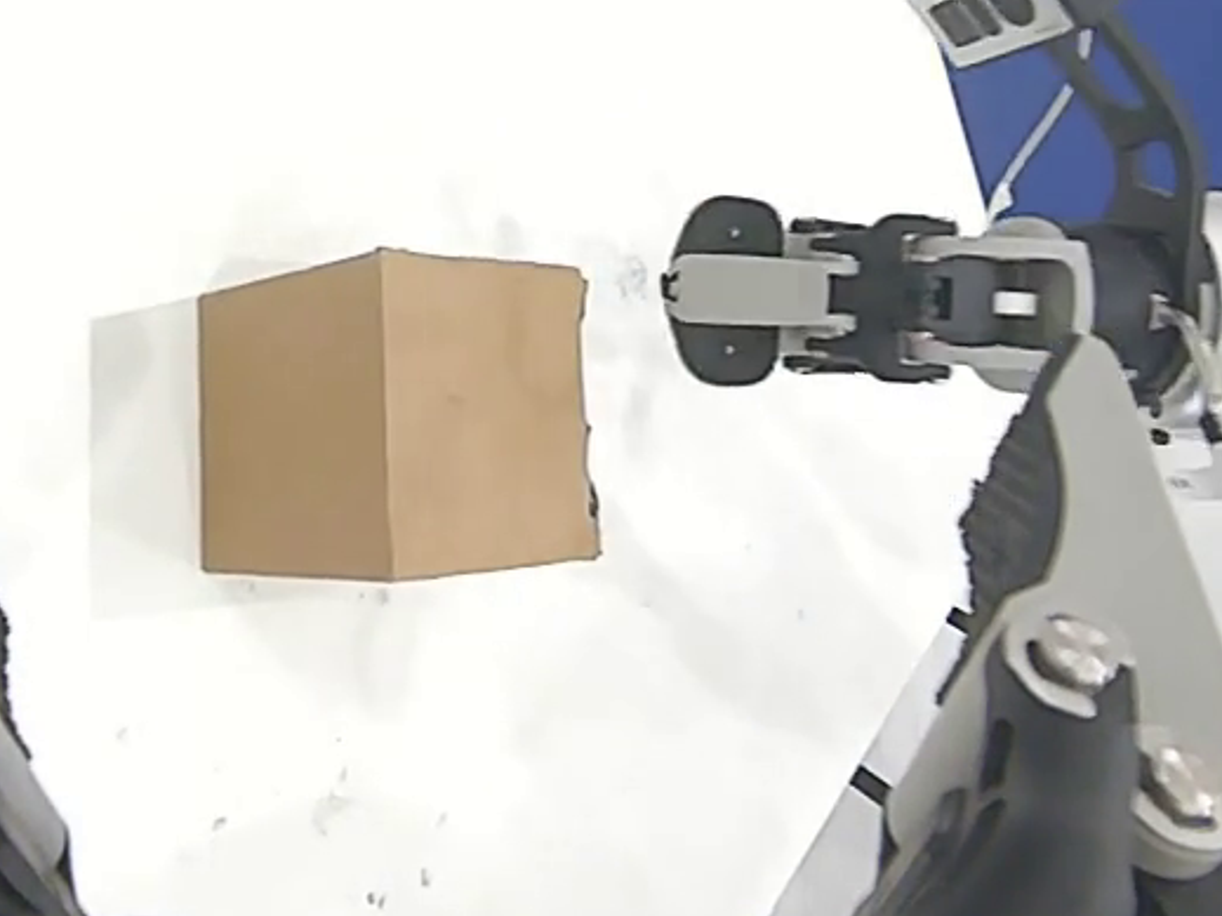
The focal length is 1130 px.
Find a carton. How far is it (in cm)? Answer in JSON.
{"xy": [392, 410], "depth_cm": 27.8}
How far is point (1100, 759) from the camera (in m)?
0.076
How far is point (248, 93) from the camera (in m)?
0.352
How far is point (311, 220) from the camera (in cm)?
36.4
